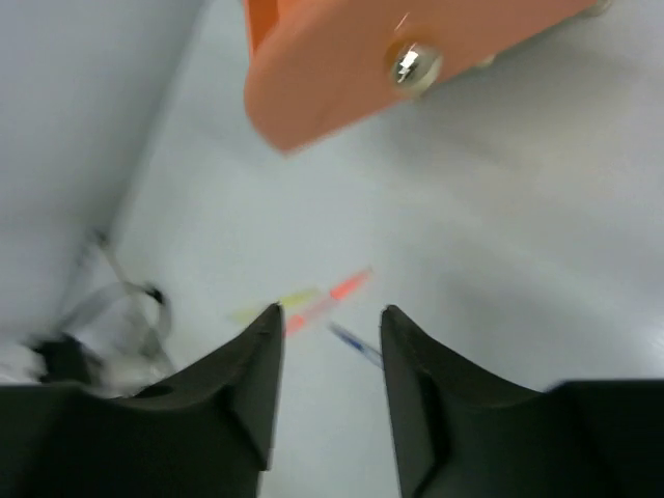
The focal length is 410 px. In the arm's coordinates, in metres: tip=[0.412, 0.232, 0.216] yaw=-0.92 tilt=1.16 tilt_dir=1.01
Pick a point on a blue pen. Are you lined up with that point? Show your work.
Blue pen: at (351, 339)
Going straight down, the gripper lands at: (511, 318)
Gap right in the image: about -0.157 m
Gap up in the image: about -0.018 m
Image right, in the arm's axes = (cos(yaw), sin(yaw)) = (cos(-0.92), sin(-0.92)) = (0.606, -0.796)
Image up, in the arm's axes = (-sin(yaw), cos(yaw)) = (0.796, 0.606)
Move = gap right * image right + gap up * image up = -0.157 * (0.606, -0.796) + (-0.018) * (0.796, 0.606) = (-0.109, 0.114) m
New position = tip + move = (0.412, 0.232) + (-0.109, 0.114) = (0.303, 0.346) m
Distance to move = sqrt((-0.109)^2 + 0.114^2) = 0.158 m
Lined up (within 0.02 m)? 0.158 >= 0.02, so no
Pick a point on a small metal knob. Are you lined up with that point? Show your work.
Small metal knob: at (418, 64)
Going straight down, the gripper lands at: (511, 318)
Gap right in the image: about 0.029 m, ignoring height (the point only appears left of the landing spot because of the viewpoint)
Gap up in the image: about 0.099 m
Image right, in the arm's axes = (cos(yaw), sin(yaw)) = (cos(-0.92), sin(-0.92)) = (0.606, -0.796)
Image up, in the arm's axes = (-sin(yaw), cos(yaw)) = (0.796, 0.606)
Move = gap right * image right + gap up * image up = 0.029 * (0.606, -0.796) + 0.099 * (0.796, 0.606) = (0.096, 0.037) m
New position = tip + move = (0.412, 0.232) + (0.096, 0.037) = (0.508, 0.269) m
Distance to move = sqrt(0.096^2 + 0.037^2) = 0.103 m
Lined up (within 0.02 m)? 0.103 >= 0.02, so no
